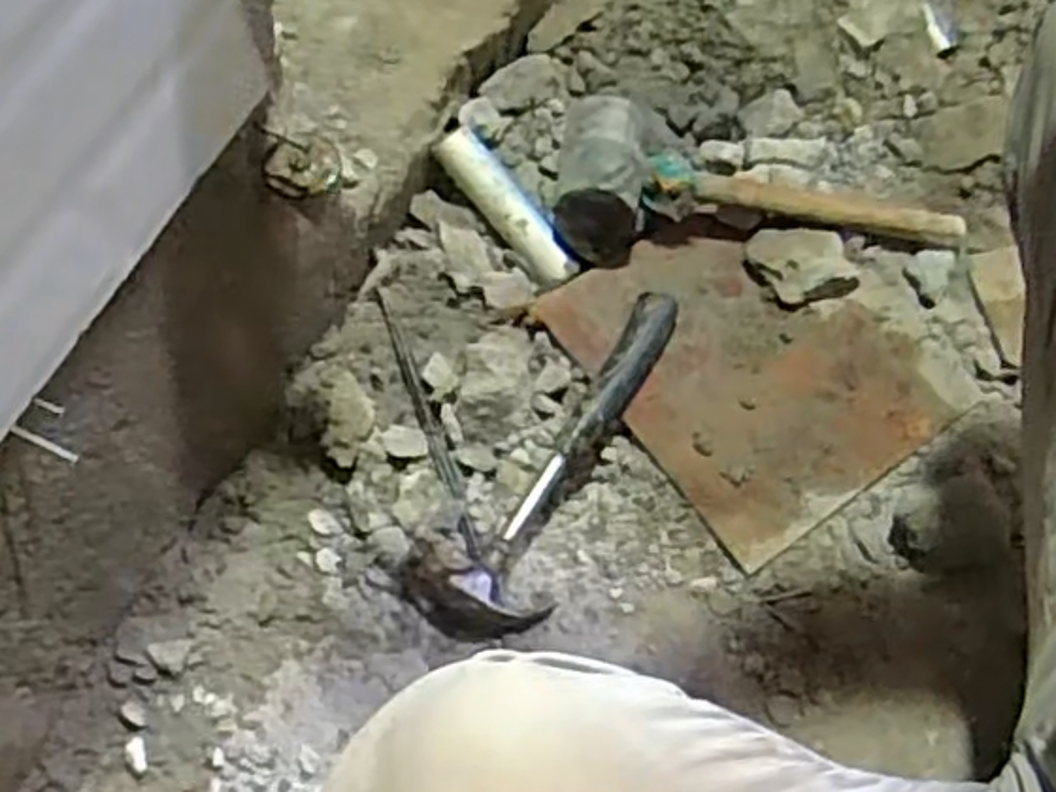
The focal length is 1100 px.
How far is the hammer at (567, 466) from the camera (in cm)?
72.4
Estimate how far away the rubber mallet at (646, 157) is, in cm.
83.1
